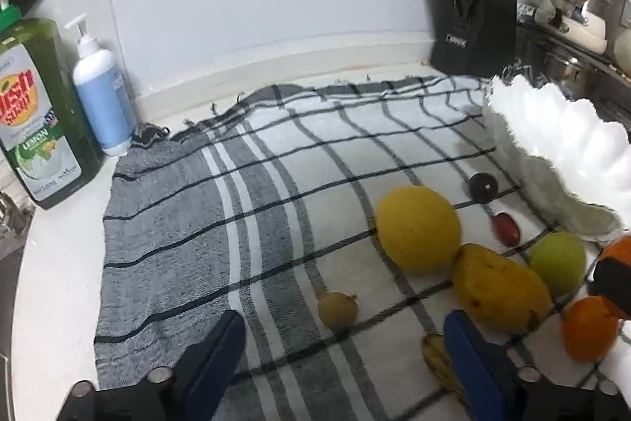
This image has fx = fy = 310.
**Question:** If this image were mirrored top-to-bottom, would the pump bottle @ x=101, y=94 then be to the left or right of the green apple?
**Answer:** left

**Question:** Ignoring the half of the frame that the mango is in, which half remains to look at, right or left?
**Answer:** left

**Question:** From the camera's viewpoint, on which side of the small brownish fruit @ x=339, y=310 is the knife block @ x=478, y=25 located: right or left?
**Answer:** right

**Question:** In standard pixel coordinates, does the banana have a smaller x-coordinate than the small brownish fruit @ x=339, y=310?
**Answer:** no

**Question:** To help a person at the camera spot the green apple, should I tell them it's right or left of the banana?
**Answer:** right

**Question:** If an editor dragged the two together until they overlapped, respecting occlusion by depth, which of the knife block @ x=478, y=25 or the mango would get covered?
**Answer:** the knife block

